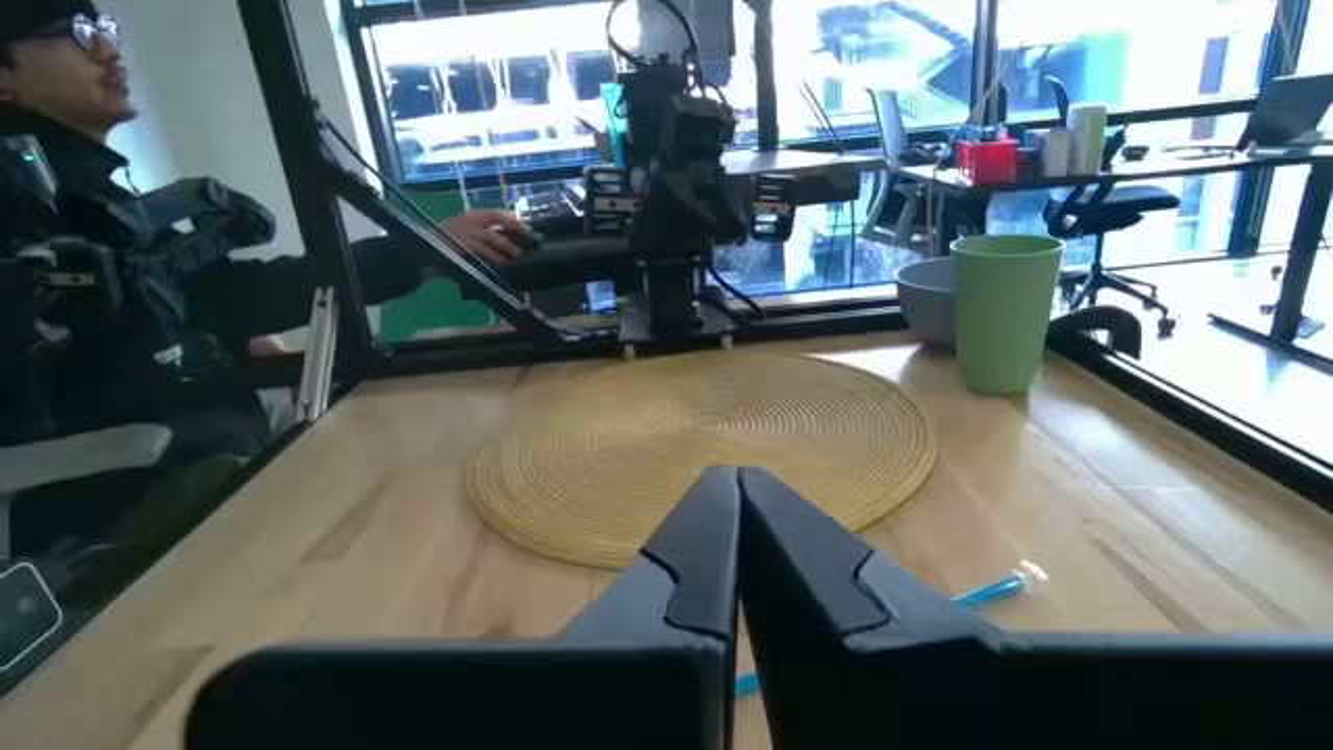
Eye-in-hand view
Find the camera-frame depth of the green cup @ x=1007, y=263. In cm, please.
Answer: approx. 52.2 centimeters
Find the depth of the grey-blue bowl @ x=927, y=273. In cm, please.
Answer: approx. 70.1 centimeters
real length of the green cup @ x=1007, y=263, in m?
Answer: approx. 0.139 meters
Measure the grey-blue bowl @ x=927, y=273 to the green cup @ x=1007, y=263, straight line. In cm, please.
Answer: approx. 18.0 centimeters
